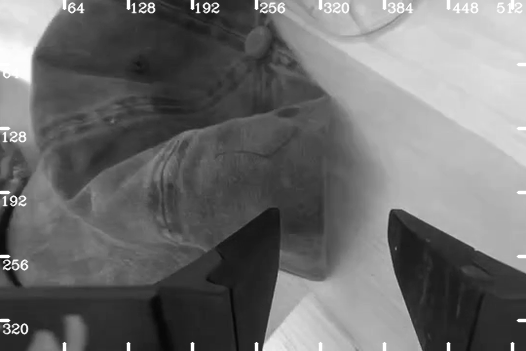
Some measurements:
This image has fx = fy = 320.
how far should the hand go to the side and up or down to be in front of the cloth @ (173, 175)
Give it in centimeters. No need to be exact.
6 centimeters to the left and 1 centimeter up.
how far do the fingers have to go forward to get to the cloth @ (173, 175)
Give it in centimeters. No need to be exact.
2 centimeters along the approach axis.
